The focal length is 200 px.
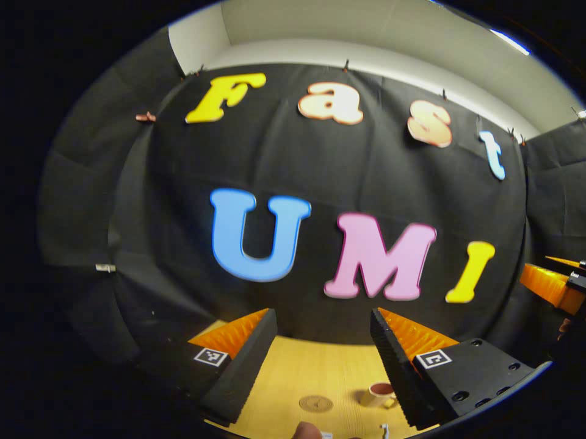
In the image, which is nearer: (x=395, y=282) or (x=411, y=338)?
(x=411, y=338)

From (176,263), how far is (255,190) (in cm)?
46.9

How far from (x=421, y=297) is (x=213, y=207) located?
0.83 metres

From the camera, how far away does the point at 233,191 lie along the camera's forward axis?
58.2 cm

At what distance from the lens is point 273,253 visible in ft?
1.97

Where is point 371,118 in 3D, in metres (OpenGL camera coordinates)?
(0.250, 0.397, -0.545)

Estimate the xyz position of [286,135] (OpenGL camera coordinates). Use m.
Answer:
(-0.029, 0.300, -0.562)

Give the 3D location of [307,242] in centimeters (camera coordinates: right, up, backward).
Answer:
(4.4, -8.1, -58.5)

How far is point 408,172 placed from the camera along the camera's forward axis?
52.4 cm

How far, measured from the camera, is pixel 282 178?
57.3cm

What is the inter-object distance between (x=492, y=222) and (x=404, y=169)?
1.623 ft

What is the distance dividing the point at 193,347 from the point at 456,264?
82.1cm

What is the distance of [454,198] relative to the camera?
505 millimetres

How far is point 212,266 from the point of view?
63.9 cm

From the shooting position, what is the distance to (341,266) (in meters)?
0.58

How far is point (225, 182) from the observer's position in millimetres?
589

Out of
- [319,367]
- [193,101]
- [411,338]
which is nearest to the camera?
[411,338]

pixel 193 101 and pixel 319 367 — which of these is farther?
pixel 193 101

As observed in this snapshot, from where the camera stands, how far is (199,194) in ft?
1.97

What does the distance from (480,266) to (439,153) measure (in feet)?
1.84

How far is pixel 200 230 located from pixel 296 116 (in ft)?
1.74

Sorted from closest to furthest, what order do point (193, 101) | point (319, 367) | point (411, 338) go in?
point (411, 338) < point (319, 367) < point (193, 101)
